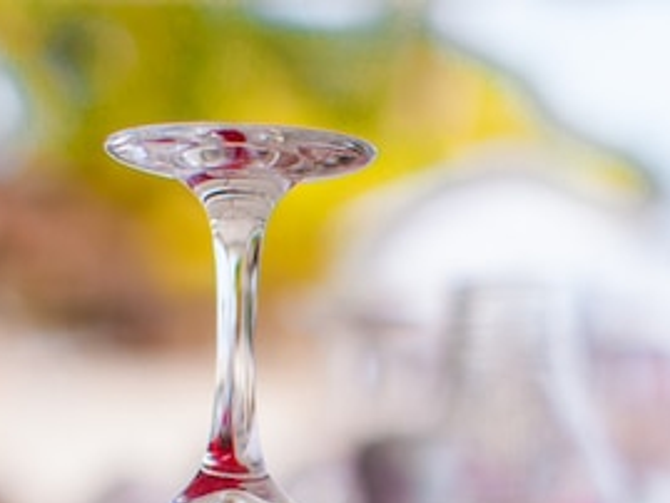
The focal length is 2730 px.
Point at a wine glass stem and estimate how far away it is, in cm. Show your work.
Pixel: (235, 332)
Opposite edges: (232, 474), (237, 197)
Span in pixels = sqrt((237 - 232)^2 + (474 - 197)^2) = 277 px
Physical span ≈ 6.9 cm
Depth = focal length * physical span / span in pixels = 2730 * 6.9 / 277 = 68.0 cm
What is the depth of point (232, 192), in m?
0.677
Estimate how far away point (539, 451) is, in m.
1.154
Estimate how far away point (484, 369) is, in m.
1.161
